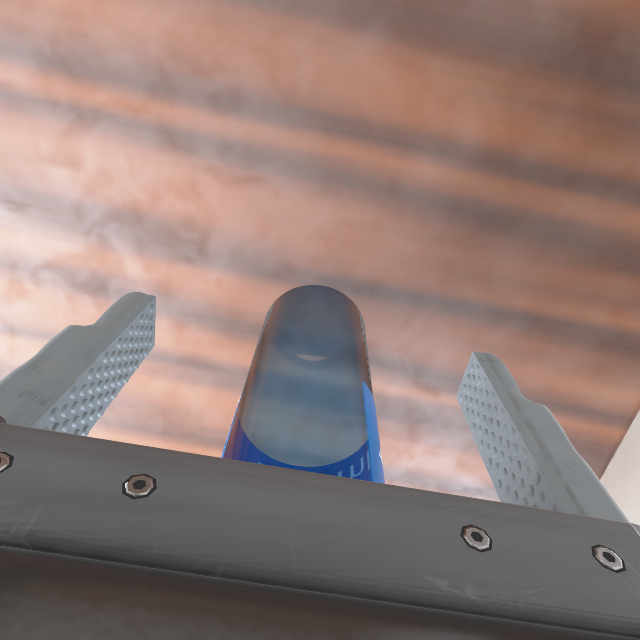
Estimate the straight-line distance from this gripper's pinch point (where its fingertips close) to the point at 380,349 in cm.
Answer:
15.5

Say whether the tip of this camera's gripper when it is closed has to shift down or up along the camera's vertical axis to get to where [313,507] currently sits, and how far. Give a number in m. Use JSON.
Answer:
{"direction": "down", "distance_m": 0.018}

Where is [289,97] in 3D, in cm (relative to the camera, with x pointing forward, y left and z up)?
(25.0, 1.6, 12.0)

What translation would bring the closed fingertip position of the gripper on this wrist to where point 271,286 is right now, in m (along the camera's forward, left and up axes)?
(0.131, 0.028, 0.031)

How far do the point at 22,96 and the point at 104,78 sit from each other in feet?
0.157

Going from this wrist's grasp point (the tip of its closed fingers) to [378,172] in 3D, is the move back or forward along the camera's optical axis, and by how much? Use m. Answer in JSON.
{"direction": "forward", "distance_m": 0.101}

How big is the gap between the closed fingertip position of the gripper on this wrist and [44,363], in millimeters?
83

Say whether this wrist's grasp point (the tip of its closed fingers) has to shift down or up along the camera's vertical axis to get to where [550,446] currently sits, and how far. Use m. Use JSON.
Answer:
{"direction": "down", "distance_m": 0.022}

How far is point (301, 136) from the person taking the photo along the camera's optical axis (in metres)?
0.258

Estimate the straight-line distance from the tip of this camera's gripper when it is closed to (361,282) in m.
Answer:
0.136

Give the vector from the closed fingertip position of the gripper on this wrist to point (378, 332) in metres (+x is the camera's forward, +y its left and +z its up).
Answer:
(0.143, -0.042, 0.002)

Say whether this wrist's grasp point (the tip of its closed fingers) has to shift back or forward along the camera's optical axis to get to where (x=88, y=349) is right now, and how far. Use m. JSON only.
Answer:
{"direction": "back", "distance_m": 0.044}

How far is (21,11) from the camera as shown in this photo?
237mm

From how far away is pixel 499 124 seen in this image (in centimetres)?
25.2

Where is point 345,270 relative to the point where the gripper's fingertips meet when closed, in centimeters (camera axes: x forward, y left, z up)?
(12.6, -1.9, 4.1)

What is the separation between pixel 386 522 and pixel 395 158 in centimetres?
23.0

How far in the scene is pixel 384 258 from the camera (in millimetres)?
285

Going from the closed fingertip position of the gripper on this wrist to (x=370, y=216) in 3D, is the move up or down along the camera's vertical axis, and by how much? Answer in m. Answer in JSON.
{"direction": "up", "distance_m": 0.072}

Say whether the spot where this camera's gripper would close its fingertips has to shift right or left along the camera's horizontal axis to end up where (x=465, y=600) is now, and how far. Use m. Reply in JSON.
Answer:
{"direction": "right", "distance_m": 0.022}

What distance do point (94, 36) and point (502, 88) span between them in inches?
8.50
